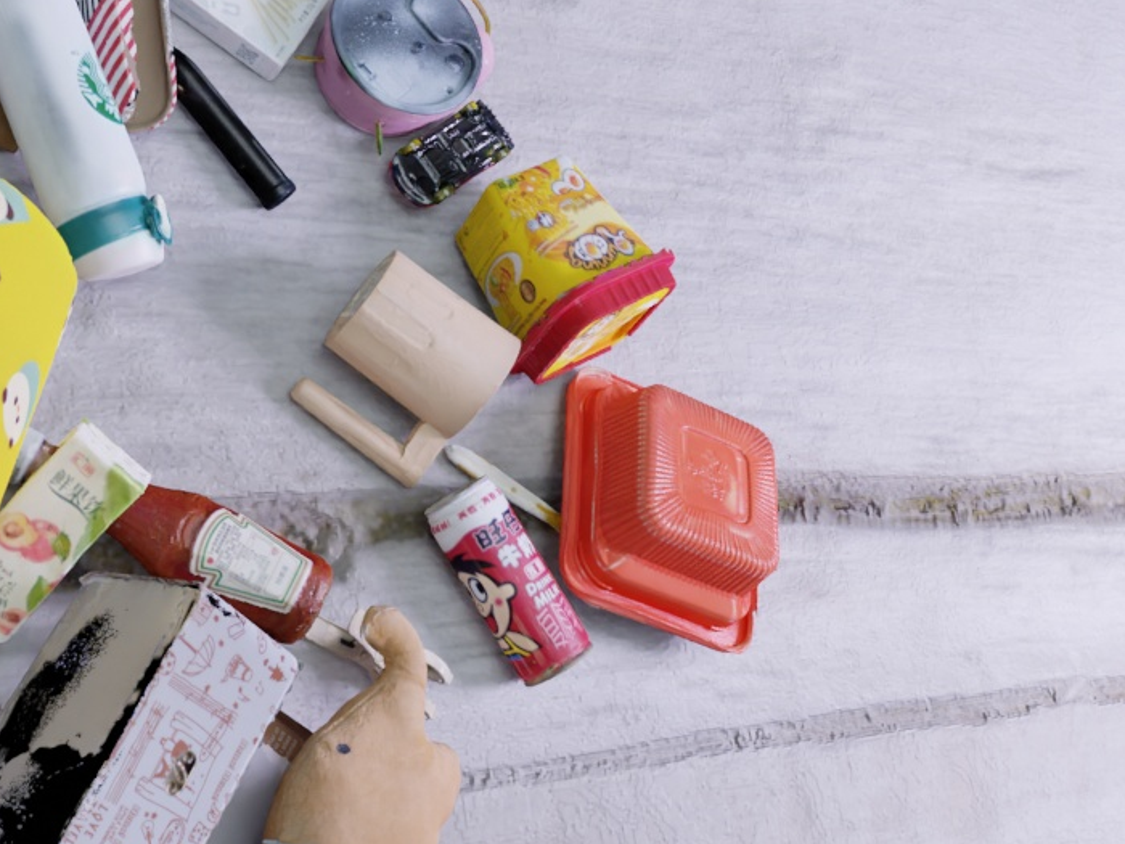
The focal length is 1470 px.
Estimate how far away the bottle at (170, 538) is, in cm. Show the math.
Endpoints: (19, 454), (322, 609)
Actual span ≈ 20.2 cm
Span in pixels = √((322 - 19)² + (609 - 454)²) = 340 px
Distance = focal length × actual span / span in pixels = 1470 × 20.2 / 340 = 87.3 cm
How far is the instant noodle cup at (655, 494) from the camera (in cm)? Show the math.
Endpoints: (671, 387), (673, 634)
Actual span ≈ 17.1 cm
Span in pixels = √((673 - 671)² + (634 - 387)²) = 247 px
Distance = focal length × actual span / span in pixels = 1470 × 17.1 / 247 = 101.8 cm
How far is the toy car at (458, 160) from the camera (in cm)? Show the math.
Endpoints: (396, 191), (499, 120)
Actual span ≈ 9.0 cm
Span in pixels = √((499 - 396)² + (191 - 120)²) = 125 px
Distance = focal length × actual span / span in pixels = 1470 × 9.0 / 125 = 105.8 cm
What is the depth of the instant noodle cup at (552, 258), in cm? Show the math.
Endpoints: (515, 172), (605, 352)
Actual span ≈ 14.1 cm
Span in pixels = √((605 - 515)² + (352 - 172)²) = 201 px
Distance = focal length × actual span / span in pixels = 1470 × 14.1 / 201 = 103.1 cm
